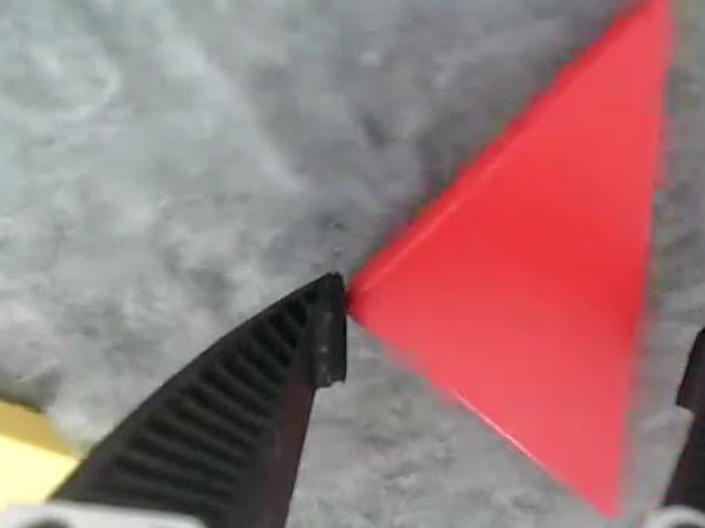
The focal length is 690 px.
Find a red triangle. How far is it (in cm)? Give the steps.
Pixel: (511, 290)
Endpoints: (413, 225), (645, 254)
Apparent size = √((645 − 413)² + (254 − 225)²) = 234 px
True size ≈ 3.9 cm
Distance from the camera = focal length × true size / apparent size = 690 × 3.9 / 234 = 11.5 cm
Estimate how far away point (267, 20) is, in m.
0.108
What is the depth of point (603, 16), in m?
0.107
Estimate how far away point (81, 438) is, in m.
0.137
